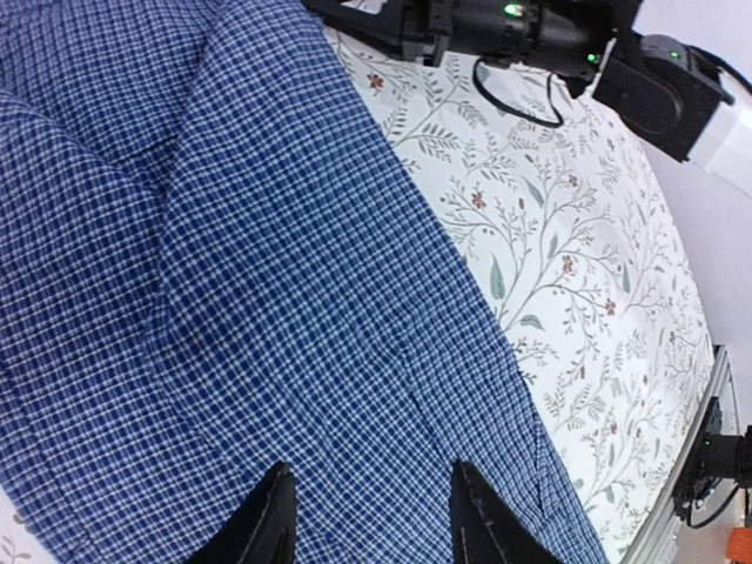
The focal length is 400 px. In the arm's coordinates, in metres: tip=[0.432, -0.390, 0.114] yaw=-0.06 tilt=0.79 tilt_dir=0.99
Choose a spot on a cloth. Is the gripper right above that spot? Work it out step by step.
Cloth: at (215, 316)
Where the gripper would land: (285, 426)
Error right in the picture ≈ -0.035 m
Error up in the picture ≈ 0.049 m
Picture right, in the arm's axes = (cos(yaw), sin(yaw)) = (cos(-0.06), sin(-0.06)) = (0.998, -0.060)
Picture up, in the arm's axes = (-sin(yaw), cos(yaw)) = (0.060, 0.998)
Move = error right * picture right + error up * picture up = -0.035 * (0.998, -0.060) + 0.049 * (0.060, 0.998) = (-0.032, 0.051) m
Target = tip + move = (0.432, -0.390) + (-0.032, 0.051) = (0.400, -0.339) m
Distance to move = sqrt((-0.032)^2 + 0.051^2) = 0.060 m
Lined up (within 0.02 m)? 0.060 >= 0.02, so no
